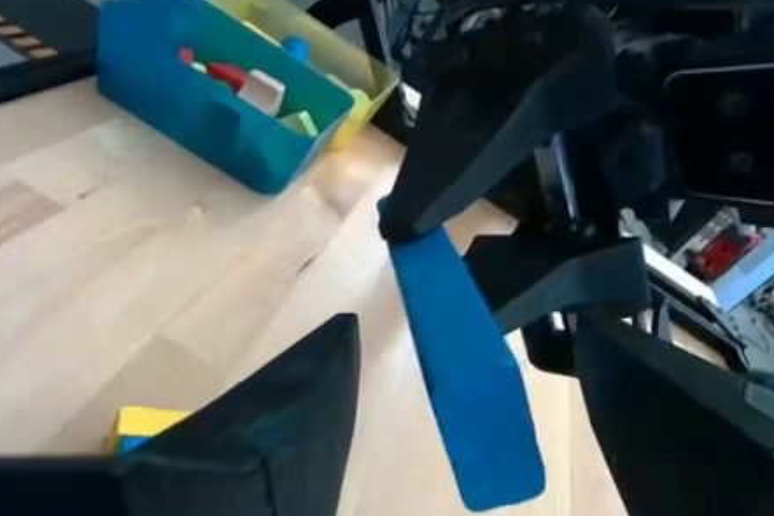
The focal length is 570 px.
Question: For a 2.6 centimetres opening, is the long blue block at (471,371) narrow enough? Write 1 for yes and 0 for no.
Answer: 1

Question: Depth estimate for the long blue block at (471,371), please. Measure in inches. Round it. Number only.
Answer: 4

